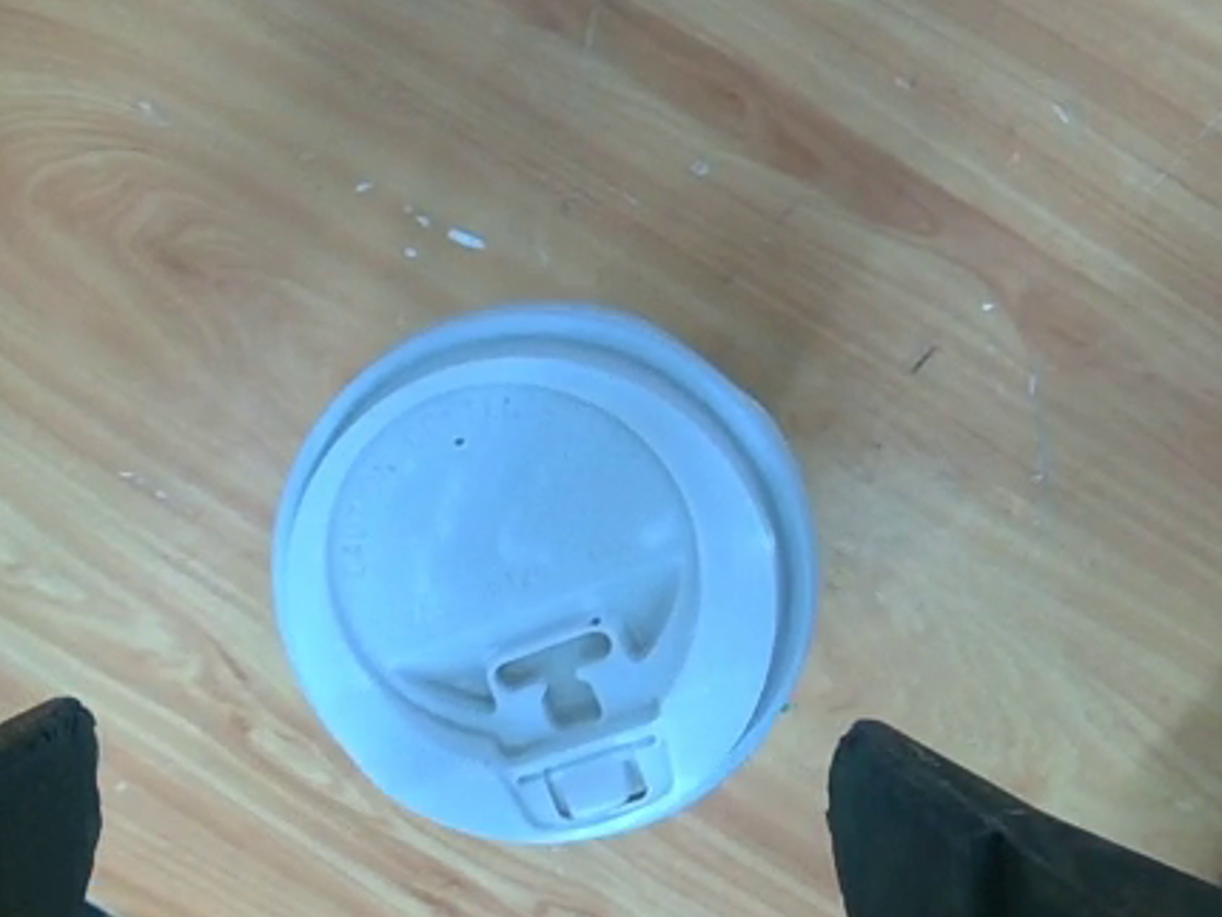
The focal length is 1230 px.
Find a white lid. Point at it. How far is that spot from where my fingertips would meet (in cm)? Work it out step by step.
Where the fingertips would meet: pixel (460, 731), depth: about 14.9 cm
White lid: pixel (542, 562), depth: about 19.1 cm
Ahead = object depth - fingertip depth = 19.1 - 14.9 = 4.2 cm
Right of the fingertips: about 1.1 cm
Down from the fingertips: about -2.1 cm
Total distance = sqrt(ahead^2 + right^2 + down^2) = sqrt(4.2^2 + 1.1^2 + (-2.1)^2) = 4.8 cm
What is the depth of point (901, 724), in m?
0.29
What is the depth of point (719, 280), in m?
0.27
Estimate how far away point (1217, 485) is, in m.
0.27
